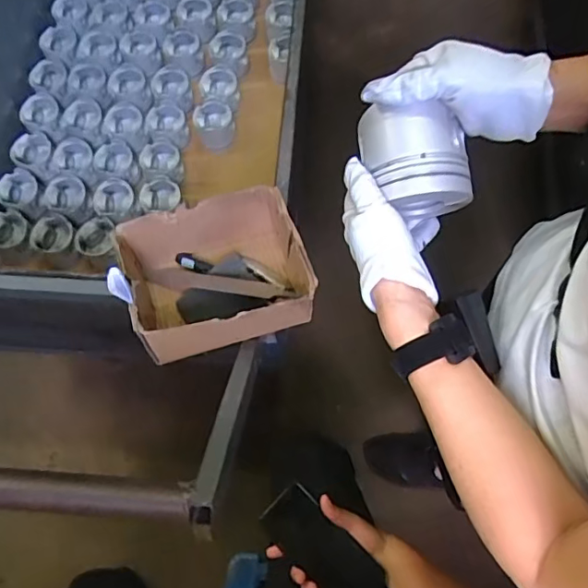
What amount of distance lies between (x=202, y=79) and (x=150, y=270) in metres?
0.795

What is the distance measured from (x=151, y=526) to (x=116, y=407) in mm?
299

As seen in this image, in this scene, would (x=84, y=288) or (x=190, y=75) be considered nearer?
(x=84, y=288)

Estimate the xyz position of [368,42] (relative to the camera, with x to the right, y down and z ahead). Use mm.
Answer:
(252, -843, 1837)

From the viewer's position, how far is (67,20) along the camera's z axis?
1.368m

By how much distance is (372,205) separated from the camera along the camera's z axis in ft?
1.419

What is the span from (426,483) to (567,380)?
0.923 m

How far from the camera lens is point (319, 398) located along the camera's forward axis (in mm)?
1291

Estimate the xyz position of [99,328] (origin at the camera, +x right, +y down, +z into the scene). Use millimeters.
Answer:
(-338, 60, 935)

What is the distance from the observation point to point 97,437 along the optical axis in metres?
1.271

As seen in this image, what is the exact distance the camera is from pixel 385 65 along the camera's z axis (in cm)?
191.9

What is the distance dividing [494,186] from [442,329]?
0.393 m

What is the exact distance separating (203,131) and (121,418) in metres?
0.715

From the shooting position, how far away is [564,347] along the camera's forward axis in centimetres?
35.7

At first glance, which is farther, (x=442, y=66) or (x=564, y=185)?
(x=564, y=185)

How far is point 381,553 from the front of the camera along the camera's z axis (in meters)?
0.661

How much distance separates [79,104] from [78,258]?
15.29 inches

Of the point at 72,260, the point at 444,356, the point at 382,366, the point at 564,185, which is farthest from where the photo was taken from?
the point at 382,366

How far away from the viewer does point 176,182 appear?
1230 mm

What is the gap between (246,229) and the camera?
0.708 metres

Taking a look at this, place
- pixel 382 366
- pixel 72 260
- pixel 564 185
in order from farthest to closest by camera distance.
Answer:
pixel 382 366 → pixel 72 260 → pixel 564 185

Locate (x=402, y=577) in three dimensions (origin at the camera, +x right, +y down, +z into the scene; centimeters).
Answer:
(12.9, 33.6, 62.1)

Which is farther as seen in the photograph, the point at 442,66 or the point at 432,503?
the point at 432,503
